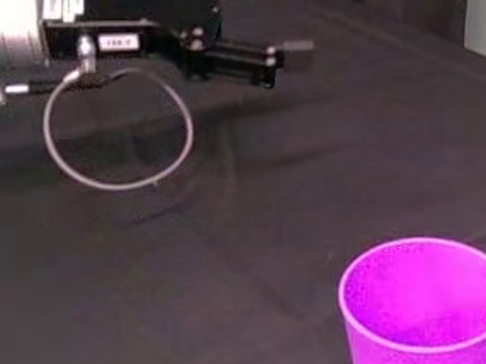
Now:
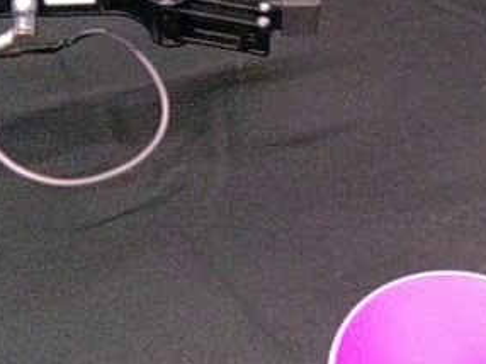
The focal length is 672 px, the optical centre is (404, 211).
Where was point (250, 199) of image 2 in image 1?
[256, 205]
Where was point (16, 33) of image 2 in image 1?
[82, 71]
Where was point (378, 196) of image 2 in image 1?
[359, 201]
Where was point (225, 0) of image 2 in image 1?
[240, 45]
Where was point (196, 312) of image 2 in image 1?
[219, 286]
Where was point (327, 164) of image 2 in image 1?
[317, 177]
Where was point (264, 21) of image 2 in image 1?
[271, 61]
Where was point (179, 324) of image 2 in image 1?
[206, 295]
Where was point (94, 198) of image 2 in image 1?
[127, 205]
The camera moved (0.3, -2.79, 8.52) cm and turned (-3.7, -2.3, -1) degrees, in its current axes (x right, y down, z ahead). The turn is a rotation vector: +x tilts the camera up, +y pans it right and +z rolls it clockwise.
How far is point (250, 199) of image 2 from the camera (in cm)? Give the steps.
In image 1: (256, 205)
Lens distortion: small
Corrected for the turn = (256, 205) rotated by (3.7, 2.3, 1) degrees = (284, 159)
Shift in y = 159 - 199 = -40 px
Pixels from centre = 159 - 211 = -52 px
Depth = (focal length * move down - pixels from centre * move ahead) / shift = (672 * (-2.79) - (-52) * 8.52) / (-40) = (-1874.88 - (-443.04)) / (-40) = -1431.84 / (-40) = 35.8 cm
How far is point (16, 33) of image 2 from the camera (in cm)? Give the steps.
In image 1: (82, 71)
Lens distortion: small
Corrected for the turn = (82, 71) rotated by (3.7, 2.3, 1) degrees = (113, 23)
Shift in x = 113 - 16 = 97 px
Pixels from centre = 113 - 404 = -291 px
Depth = (focal length * move right - pixels from centre * move ahead) / shift = (672 * 0.3 - (-291) * 8.52) / 97 = (201.6 - (-2479.32)) / 97 = 2680.92 / 97 = 27.6 cm
